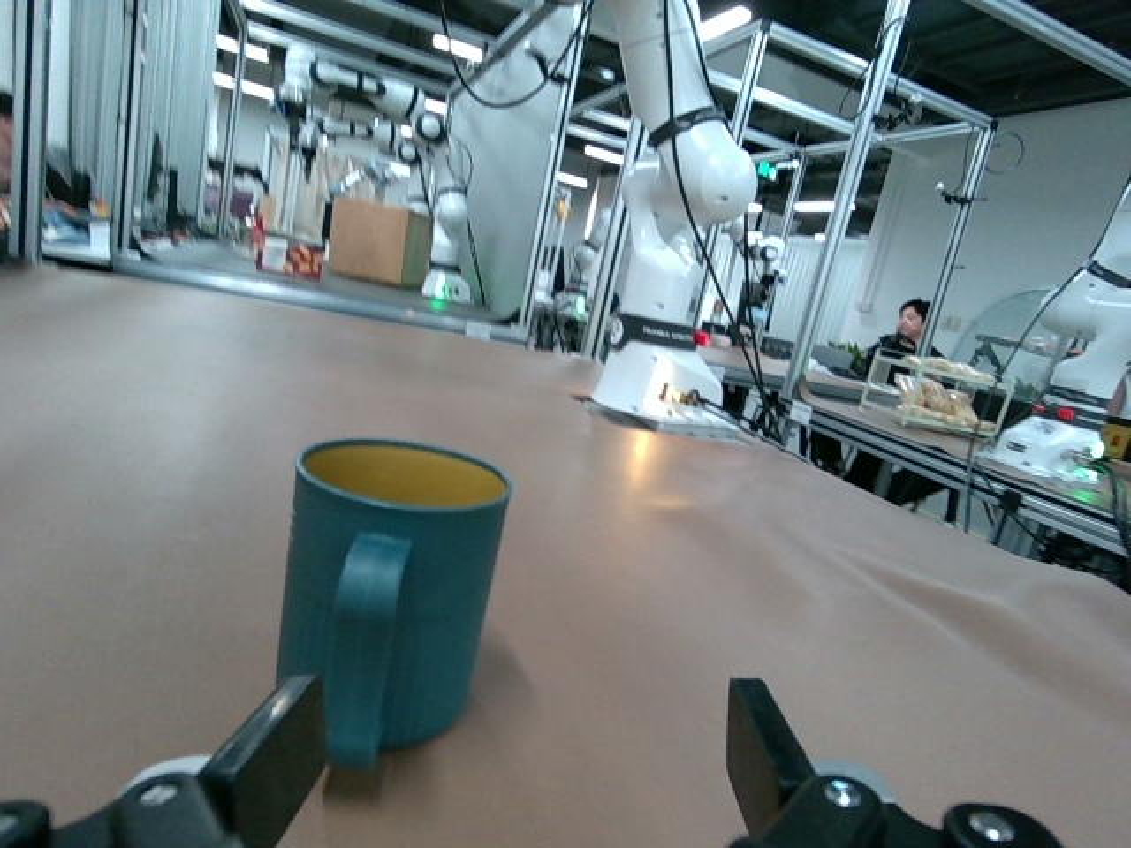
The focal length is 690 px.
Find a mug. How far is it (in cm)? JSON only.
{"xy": [398, 520], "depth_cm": 22.7}
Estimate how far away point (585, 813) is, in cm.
23.4
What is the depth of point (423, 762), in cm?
24.4
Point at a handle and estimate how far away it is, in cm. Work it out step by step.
Position in the image: (366, 596)
Opposite edges: (343, 765), (378, 536)
Size in pixels = √((378 − 343)² + (765 − 536)²) = 232 px
True size ≈ 7.1 cm
Depth = focal length × true size ÷ size in pixels = 690 × 7.1 ÷ 232 = 21.1 cm
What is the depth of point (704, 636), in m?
0.378
